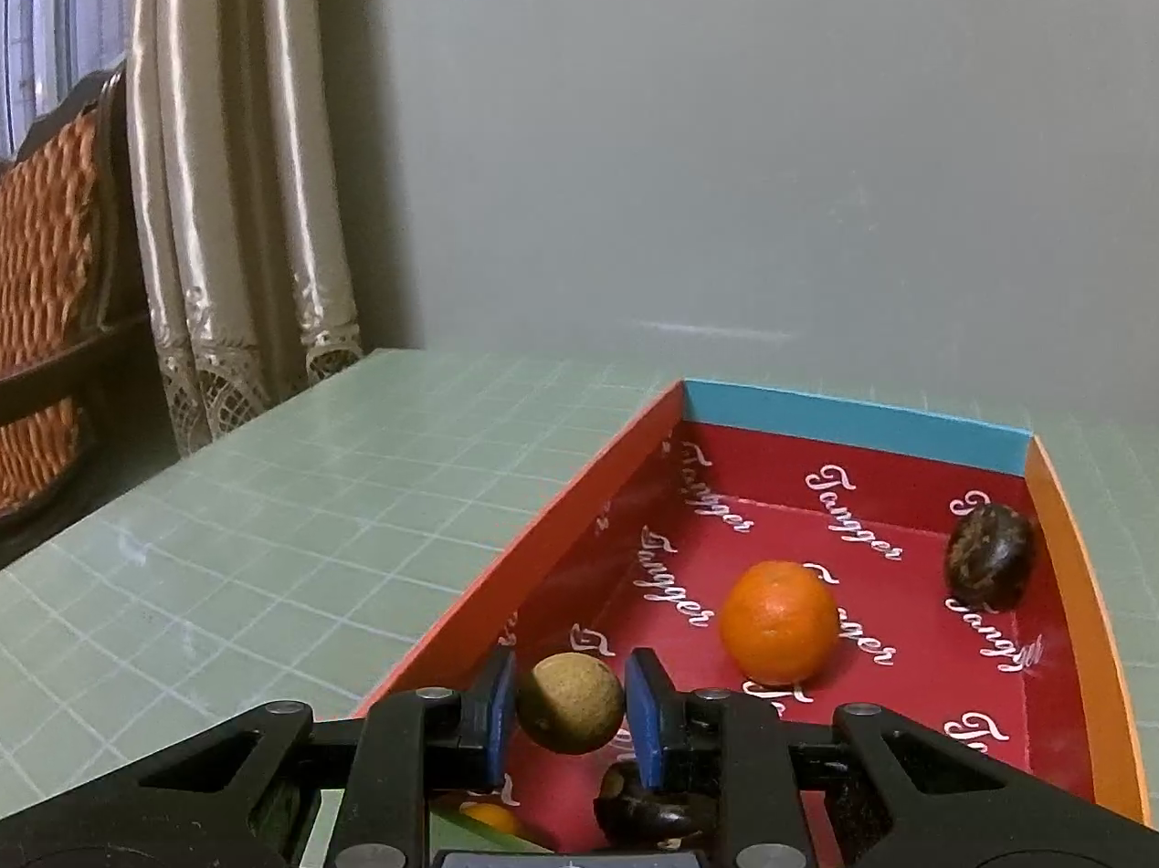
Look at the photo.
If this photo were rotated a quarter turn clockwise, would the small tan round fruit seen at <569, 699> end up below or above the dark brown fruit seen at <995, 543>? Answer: above
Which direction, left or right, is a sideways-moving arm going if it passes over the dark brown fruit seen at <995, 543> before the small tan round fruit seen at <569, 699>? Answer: left
